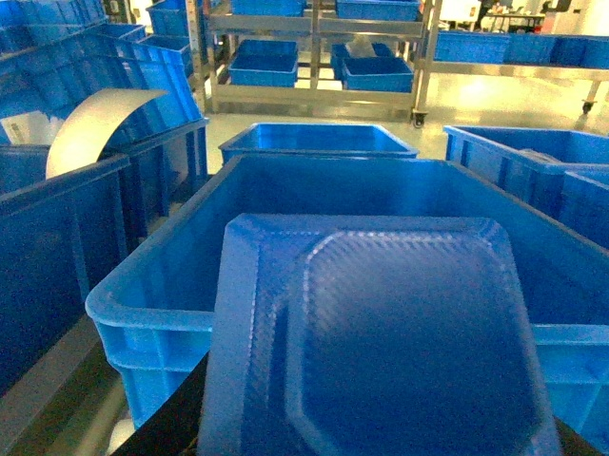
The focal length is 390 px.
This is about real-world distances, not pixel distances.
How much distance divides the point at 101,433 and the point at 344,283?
347 millimetres

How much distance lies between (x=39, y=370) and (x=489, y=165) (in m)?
0.749

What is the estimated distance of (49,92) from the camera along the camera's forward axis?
0.556 m

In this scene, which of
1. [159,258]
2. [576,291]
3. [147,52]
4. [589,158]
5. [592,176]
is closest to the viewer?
[159,258]

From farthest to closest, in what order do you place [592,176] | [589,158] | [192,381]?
[589,158], [592,176], [192,381]

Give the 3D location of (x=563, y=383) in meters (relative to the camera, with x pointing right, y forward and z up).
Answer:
(0.120, 0.184, -0.071)

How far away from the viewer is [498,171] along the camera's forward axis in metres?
0.704

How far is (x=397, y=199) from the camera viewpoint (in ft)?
1.925

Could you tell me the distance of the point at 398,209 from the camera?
594mm

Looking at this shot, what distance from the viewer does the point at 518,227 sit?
1.228ft

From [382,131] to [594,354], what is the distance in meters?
0.766

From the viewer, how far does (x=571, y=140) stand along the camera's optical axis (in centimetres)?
98.0

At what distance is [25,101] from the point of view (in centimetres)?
55.8

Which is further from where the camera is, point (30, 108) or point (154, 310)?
point (30, 108)

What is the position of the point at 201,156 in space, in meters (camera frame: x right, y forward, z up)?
(-0.278, 0.944, 0.197)

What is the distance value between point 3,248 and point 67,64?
34.7 centimetres

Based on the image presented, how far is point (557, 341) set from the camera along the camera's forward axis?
0.559 ft

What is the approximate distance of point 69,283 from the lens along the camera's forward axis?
0.427m

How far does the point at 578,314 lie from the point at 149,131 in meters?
0.635

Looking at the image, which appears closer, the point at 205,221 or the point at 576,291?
the point at 576,291

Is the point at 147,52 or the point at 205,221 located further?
the point at 147,52

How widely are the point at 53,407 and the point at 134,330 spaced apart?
207 mm

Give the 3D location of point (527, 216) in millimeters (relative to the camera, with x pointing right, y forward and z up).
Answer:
(199, 358, 19)
